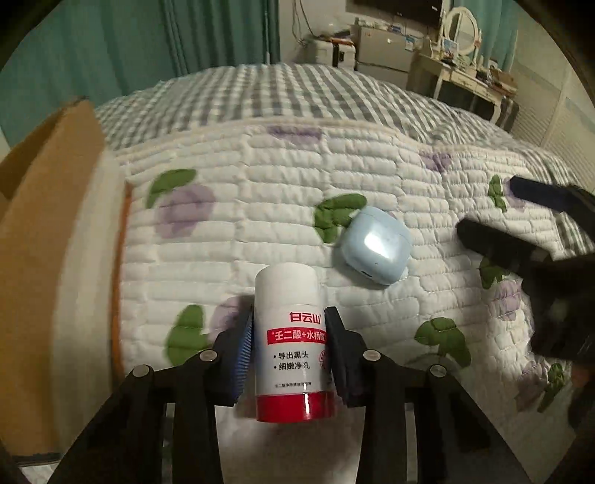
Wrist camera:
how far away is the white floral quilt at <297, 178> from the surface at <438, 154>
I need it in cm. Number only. 15.6
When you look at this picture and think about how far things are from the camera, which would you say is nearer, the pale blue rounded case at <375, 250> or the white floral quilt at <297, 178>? pale blue rounded case
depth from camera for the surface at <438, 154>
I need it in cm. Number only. 18.1
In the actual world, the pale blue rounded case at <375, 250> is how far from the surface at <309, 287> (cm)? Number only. 6.0
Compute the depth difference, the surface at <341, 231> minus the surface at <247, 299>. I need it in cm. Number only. 2.4
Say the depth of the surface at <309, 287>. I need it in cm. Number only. 10.4
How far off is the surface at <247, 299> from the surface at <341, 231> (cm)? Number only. 7.8
